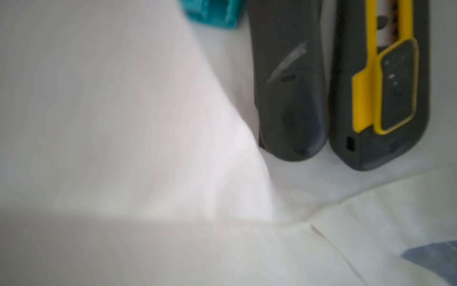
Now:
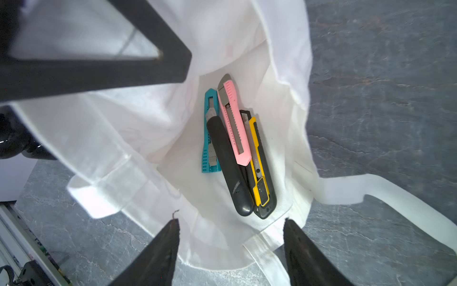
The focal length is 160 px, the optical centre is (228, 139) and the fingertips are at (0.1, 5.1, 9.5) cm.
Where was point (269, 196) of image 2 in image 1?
[415, 105]
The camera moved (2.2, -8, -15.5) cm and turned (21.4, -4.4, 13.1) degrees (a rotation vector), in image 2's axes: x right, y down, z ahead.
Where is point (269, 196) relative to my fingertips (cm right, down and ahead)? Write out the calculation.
In image 1: (415, 105)
Lens distortion: small
With the camera's turn undone = (415, 105) rotated by (-21.4, 4.4, -13.1) degrees = (427, 120)
Disparity in x = 427 - 269 = 158 px
Pixels from centre = 427 - 228 = 199 px
Depth = (focal length × move right - pixels from centre × move ahead) / disparity = (160 × 2.2 - 199 × (-15.5)) / 158 = (352 - (-3084.5)) / 158 = 3436.5 / 158 = 21.8 cm
Right of the camera ≈ 5.4 cm
Down from the camera ≈ 7.2 cm
Offset = (right, down, depth) - fingertips = (5.4, 7.2, 21.8) - (0.1, 5.1, 9.5) = (5.3, 2.1, 12.3) cm
Would closing now pinch that exact spot? no
